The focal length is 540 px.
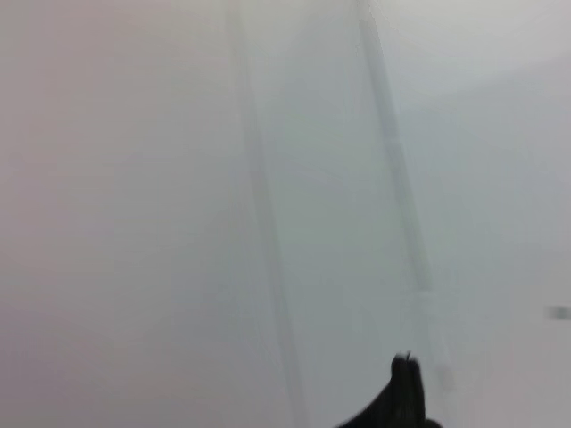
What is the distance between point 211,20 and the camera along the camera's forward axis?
2.263 feet

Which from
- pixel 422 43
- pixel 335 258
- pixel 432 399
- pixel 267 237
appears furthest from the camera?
pixel 422 43

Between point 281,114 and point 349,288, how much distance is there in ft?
0.883

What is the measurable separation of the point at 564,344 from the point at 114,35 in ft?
2.530

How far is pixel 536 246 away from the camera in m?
0.875

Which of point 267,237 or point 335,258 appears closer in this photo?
point 267,237

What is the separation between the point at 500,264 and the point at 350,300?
0.293 metres

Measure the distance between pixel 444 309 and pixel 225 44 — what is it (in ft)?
1.915

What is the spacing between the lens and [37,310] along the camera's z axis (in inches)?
18.36

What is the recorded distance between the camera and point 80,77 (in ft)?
1.785

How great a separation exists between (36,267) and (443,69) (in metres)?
0.782

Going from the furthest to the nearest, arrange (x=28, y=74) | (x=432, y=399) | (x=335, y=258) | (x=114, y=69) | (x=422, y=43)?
(x=422, y=43), (x=432, y=399), (x=335, y=258), (x=114, y=69), (x=28, y=74)

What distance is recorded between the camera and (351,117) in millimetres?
943

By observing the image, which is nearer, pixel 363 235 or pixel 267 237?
pixel 267 237

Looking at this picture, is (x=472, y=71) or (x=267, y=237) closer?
(x=267, y=237)

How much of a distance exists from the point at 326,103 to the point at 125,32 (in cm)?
38.0

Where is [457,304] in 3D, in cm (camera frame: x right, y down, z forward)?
(30.6, 15.2, 94.2)

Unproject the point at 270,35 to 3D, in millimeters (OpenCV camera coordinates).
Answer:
(-13, -265, 796)

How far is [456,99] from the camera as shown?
3.176 feet

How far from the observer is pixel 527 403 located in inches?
34.15

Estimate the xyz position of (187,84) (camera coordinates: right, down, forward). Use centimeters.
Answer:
(-10.5, -15.2, 62.5)

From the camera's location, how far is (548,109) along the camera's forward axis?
0.879 metres

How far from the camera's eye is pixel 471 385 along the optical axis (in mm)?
919
